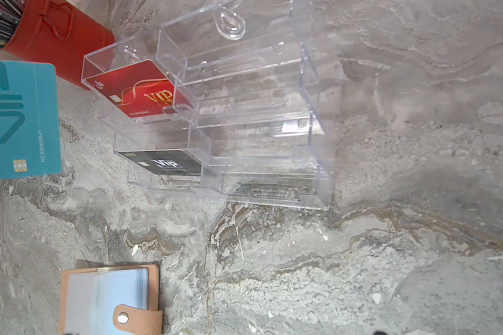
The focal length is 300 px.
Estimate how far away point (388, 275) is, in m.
0.192
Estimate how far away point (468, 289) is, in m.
0.168
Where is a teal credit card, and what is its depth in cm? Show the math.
Location: (5, 90)
Edge pixels: (1, 61), (10, 178)
Size in the image = sqrt((10 - 1)**2 + (178 - 61)**2) = 117 px
Real size ~ 8.0 cm
Distance from the camera = focal length * real size / size in the image = 300 * 8.0 / 117 = 20.5 cm
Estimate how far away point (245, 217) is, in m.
0.260
